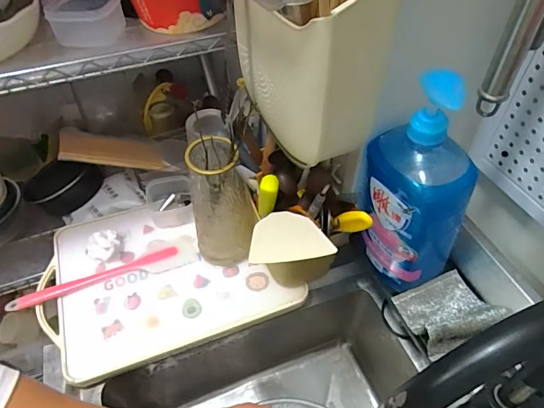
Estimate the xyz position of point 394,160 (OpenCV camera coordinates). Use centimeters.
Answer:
(12.8, -4.6, 42.6)

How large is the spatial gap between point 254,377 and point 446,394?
1.878 feet

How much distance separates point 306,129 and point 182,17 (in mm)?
256

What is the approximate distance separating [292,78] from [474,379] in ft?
0.890

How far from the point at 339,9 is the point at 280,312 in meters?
0.434

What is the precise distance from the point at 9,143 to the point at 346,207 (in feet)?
2.104

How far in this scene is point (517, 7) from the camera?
1.128ft

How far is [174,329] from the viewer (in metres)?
0.584

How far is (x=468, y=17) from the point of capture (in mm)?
419

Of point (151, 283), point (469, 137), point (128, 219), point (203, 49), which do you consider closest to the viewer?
point (203, 49)

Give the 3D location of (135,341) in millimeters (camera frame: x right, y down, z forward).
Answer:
(-191, 193, 572)

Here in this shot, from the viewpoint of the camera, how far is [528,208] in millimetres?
498

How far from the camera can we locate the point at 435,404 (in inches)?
9.45

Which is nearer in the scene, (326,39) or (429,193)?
(326,39)

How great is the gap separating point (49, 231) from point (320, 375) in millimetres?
570

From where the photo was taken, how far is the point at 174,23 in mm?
536

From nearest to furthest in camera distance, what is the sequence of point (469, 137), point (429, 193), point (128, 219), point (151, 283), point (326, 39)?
point (326, 39) → point (429, 193) → point (469, 137) → point (151, 283) → point (128, 219)

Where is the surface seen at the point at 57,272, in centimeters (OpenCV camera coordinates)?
(-34.9, 11.1, 66.5)

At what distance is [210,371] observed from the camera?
69.5 cm

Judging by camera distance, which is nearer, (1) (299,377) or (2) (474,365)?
(2) (474,365)

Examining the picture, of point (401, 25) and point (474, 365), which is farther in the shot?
point (401, 25)

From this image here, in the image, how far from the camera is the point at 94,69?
0.473 meters

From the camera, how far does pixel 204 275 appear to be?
638 mm
